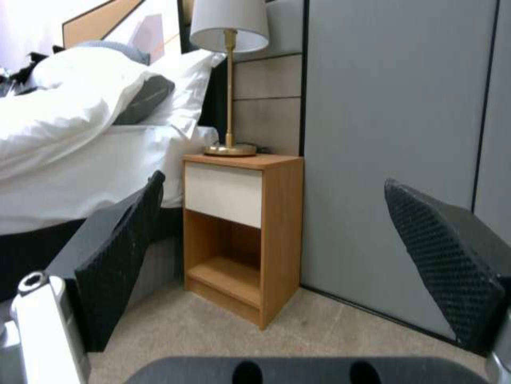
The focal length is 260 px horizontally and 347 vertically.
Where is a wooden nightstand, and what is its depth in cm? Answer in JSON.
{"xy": [242, 200], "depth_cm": 84.5}
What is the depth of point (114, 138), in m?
0.80
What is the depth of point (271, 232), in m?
0.85
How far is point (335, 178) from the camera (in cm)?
96.5
